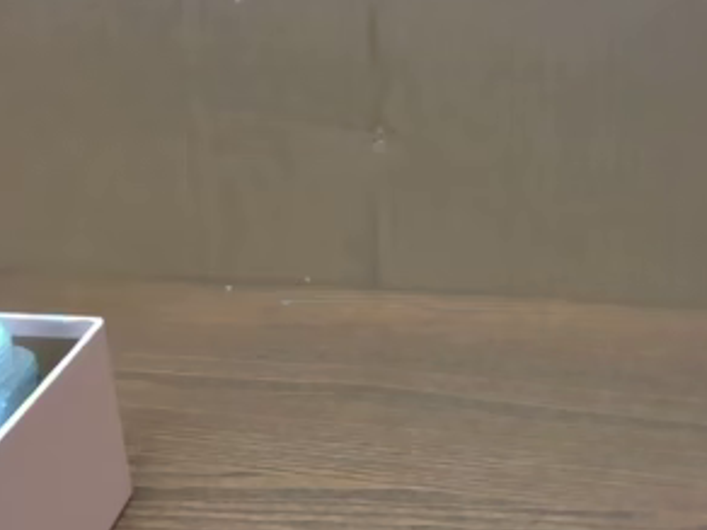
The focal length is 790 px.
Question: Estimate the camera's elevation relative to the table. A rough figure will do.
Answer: 260 millimetres

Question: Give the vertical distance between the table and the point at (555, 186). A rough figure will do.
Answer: 90 millimetres

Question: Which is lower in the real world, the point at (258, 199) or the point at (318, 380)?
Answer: the point at (318, 380)

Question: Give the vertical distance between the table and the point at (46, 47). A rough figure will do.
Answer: 194 millimetres

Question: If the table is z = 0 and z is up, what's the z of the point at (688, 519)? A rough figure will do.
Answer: 0 millimetres

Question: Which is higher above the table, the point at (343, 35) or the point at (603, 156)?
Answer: the point at (343, 35)

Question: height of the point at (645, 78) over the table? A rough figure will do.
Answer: 169 millimetres

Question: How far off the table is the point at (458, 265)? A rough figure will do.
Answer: 23 millimetres

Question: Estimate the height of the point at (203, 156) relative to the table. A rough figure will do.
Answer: 108 millimetres

